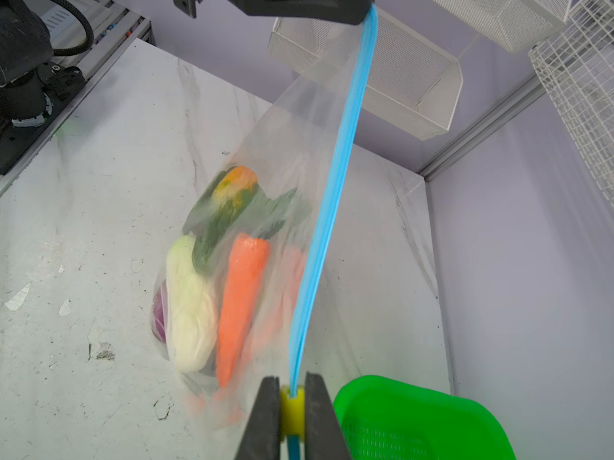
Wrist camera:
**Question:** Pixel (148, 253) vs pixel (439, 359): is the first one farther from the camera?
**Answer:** No.

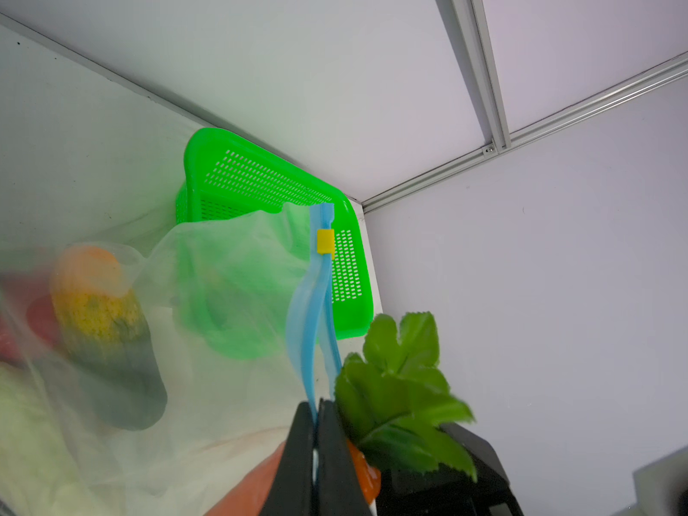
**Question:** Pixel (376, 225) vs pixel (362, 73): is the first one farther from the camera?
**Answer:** Yes.

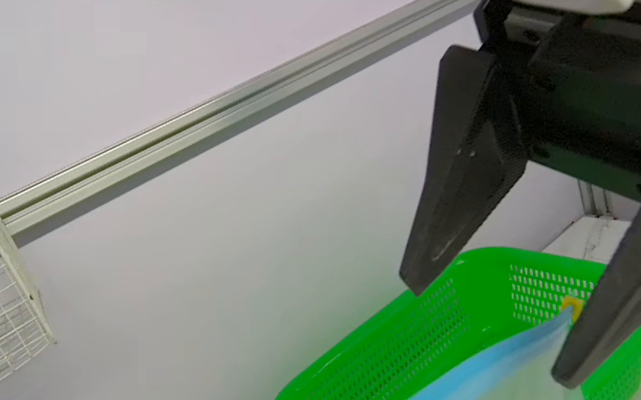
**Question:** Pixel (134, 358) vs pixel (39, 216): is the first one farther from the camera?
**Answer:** Yes.

